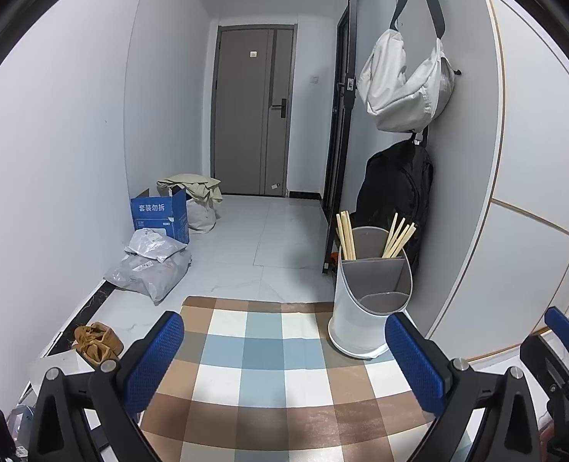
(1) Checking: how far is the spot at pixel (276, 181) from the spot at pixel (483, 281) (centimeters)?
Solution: ~227.7 centimeters
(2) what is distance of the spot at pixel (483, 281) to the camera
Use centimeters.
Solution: ~40.7 centimeters
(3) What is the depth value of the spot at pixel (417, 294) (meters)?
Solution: ~0.566 meters
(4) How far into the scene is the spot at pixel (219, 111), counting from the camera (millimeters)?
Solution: ~2192 millimeters
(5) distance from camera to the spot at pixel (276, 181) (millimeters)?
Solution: ~2515 millimeters
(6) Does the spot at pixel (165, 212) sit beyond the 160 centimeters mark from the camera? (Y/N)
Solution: N
